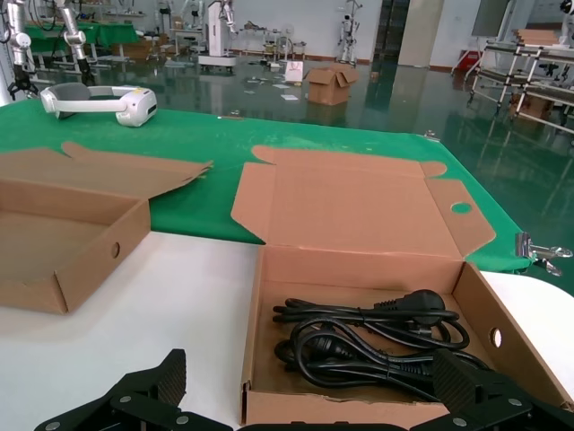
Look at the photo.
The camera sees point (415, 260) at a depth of 16 inches.
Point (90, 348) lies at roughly 13 inches from the camera.
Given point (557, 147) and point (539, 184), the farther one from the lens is point (557, 147).
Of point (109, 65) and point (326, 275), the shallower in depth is point (326, 275).
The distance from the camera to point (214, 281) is 16 inches.
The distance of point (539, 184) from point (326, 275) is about 118 inches.
